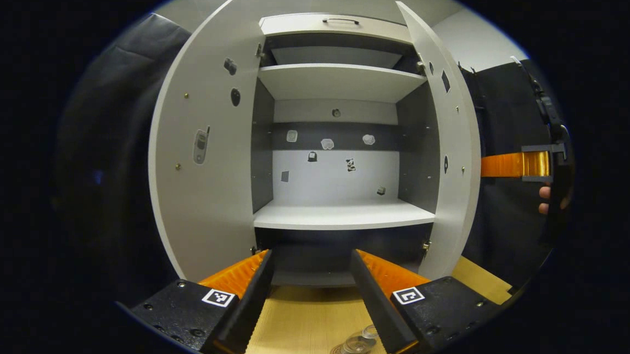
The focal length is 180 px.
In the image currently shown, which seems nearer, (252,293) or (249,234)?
(252,293)

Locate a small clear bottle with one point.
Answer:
(358, 343)

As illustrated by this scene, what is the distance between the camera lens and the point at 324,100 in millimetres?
629

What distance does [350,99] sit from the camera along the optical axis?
0.628 m

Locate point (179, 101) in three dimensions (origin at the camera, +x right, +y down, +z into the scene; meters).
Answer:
(-0.153, -0.097, 0.137)

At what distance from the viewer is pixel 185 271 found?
5.46 inches

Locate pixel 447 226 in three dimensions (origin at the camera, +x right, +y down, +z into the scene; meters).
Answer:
(0.305, 0.129, 0.302)

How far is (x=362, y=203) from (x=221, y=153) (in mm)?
497

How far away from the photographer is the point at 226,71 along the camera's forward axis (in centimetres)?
22.0

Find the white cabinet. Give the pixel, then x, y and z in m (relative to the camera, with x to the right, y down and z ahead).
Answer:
(344, 214), at (0.081, 0.119, 0.469)

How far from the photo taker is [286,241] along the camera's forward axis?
62.5 cm

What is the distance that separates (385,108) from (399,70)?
0.200 metres

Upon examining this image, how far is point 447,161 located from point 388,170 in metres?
0.331

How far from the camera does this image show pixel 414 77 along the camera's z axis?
14.86 inches

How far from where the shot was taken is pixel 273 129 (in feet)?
2.089

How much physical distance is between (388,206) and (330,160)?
280mm

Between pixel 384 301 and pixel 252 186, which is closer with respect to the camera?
pixel 384 301

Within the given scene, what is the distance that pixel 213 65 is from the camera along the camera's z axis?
0.180 meters

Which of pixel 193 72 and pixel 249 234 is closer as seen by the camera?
pixel 193 72
